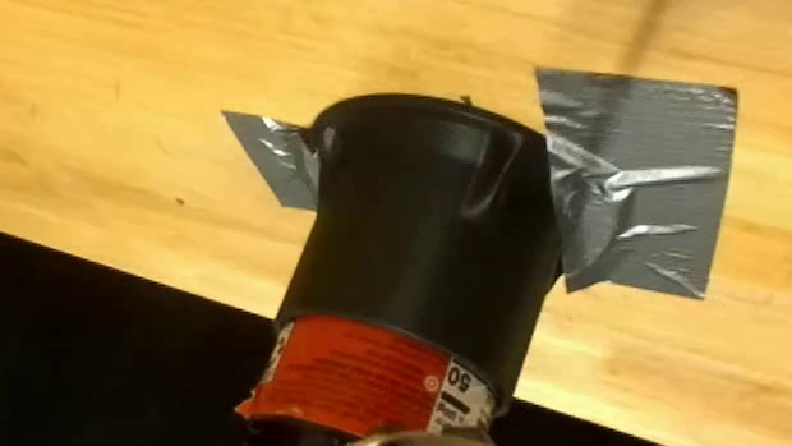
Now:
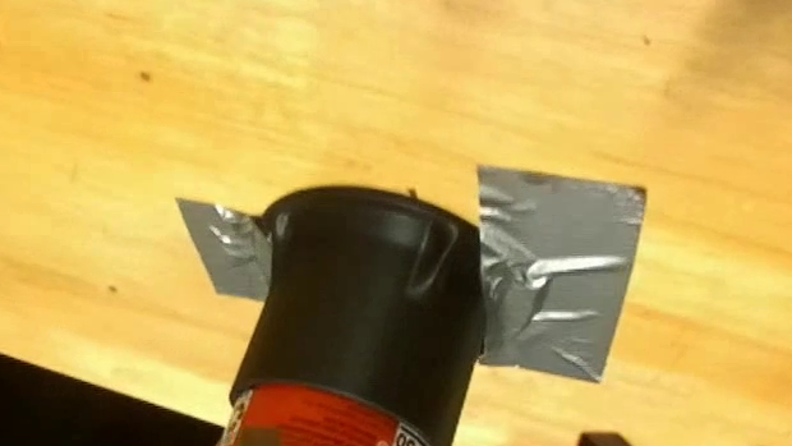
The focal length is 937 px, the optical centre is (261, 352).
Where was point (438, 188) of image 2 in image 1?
[496, 94]
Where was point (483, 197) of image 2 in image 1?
[546, 103]
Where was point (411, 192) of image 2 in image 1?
[466, 99]
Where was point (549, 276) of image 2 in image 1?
[632, 188]
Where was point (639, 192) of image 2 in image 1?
[728, 93]
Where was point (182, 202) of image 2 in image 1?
[228, 115]
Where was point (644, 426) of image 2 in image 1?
[759, 345]
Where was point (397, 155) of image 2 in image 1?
[445, 59]
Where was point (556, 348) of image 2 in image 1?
[649, 263]
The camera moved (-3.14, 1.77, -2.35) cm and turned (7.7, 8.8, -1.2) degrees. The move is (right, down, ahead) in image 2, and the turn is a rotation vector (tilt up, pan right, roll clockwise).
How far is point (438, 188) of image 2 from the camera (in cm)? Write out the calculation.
Same point in image 1: (496, 94)
Lens distortion: small
Corrected for the turn = (496, 94) rotated by (-7.7, -8.8, 1.2) degrees = (347, 234)
Shift in x = 347 - 438 = -91 px
Pixels from centre = 347 - 261 = 86 px
Depth = (focal length × move right - pixels from centre × move ahead) / shift = (937 × (-3.14) - 86 × (-2.35)) / (-91) = (-2942.18 - (-202.1)) / (-91) = -2740.08 / (-91) = 30.1 cm
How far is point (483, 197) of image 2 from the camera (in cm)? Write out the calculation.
Same point in image 1: (546, 103)
Lens distortion: small
Corrected for the turn = (546, 103) rotated by (-7.7, -8.8, 1.2) degrees = (393, 244)
Shift in x = 393 - 483 = -90 px
Pixels from centre = 393 - 261 = 132 px
Depth = (focal length × move right - pixels from centre × move ahead) / shift = (937 × (-3.14) - 132 × (-2.35)) / (-90) = (-2942.18 - (-310.2)) / (-90) = -2631.98 / (-90) = 29.2 cm
